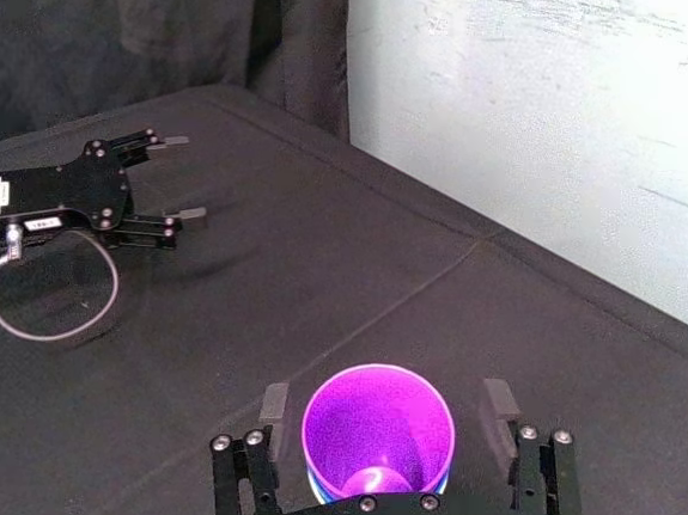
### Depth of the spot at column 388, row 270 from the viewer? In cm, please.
43.1 cm

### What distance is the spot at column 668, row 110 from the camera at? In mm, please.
544 mm

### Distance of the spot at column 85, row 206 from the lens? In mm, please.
336 mm

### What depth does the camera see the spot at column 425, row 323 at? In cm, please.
38.1 cm

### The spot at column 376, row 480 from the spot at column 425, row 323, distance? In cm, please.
15.9 cm

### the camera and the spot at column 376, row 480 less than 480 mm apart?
yes

